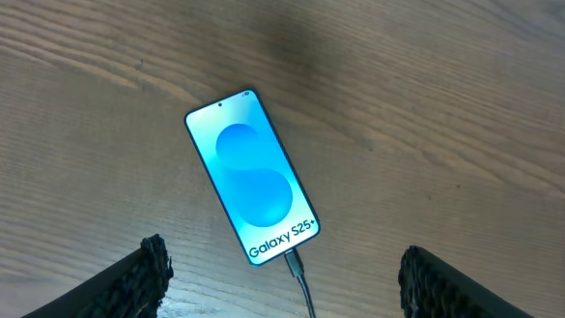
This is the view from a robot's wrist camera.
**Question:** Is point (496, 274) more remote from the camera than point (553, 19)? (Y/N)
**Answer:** N.

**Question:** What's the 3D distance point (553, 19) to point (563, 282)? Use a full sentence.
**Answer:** The Euclidean distance from point (553, 19) to point (563, 282) measures 33.1 cm.

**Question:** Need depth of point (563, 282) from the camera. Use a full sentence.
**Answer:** The distance from the camera to point (563, 282) is 35.2 cm.

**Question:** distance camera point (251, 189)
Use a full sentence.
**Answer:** Point (251, 189) lies at roughly 29.8 cm from the camera.

